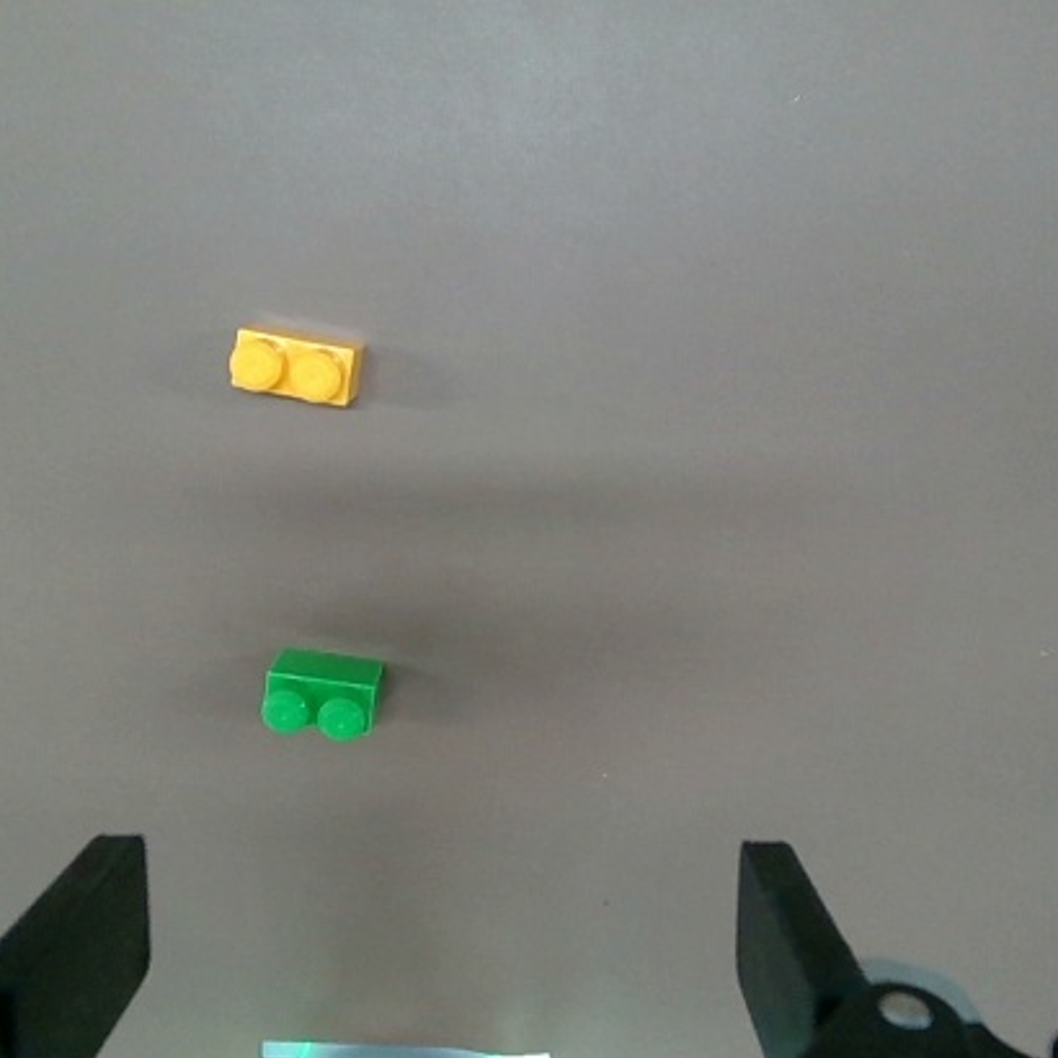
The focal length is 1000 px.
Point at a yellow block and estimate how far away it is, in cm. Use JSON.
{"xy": [277, 362], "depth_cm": 52.9}
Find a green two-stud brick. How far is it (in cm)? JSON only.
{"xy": [316, 690], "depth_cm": 57.4}
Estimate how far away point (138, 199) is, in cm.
55.0
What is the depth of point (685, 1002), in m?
0.672
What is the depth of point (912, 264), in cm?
55.7
